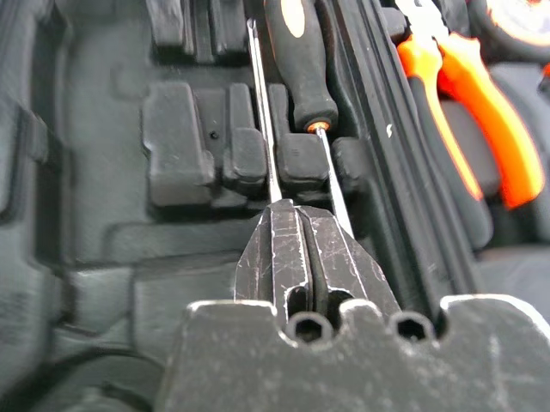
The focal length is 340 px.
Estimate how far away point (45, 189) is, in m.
0.111
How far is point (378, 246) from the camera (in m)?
0.117
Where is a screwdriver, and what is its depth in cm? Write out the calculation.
Pixel: (293, 23)
Edge pixels: (294, 121), (337, 112)
Apparent span = √((337 − 294)² + (121 − 112)²) = 44 px
True span ≈ 1.7 cm
Depth = focal length × true span ÷ apparent span = 340 × 1.7 ÷ 44 = 13.1 cm
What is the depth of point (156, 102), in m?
0.120
